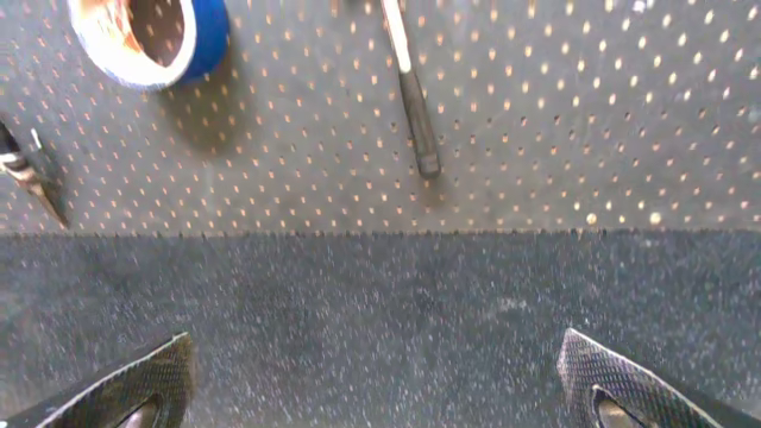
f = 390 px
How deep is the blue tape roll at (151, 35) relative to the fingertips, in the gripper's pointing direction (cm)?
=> 27.0 cm
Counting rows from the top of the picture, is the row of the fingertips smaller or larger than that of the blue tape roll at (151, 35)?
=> larger
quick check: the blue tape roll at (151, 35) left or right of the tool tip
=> left
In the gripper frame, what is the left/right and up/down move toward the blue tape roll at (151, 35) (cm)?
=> left 19.0 cm; up 5.6 cm
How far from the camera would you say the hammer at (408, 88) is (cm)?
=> 30.1 cm
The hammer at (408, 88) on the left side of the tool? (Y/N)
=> N
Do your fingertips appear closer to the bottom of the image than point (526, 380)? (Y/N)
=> N
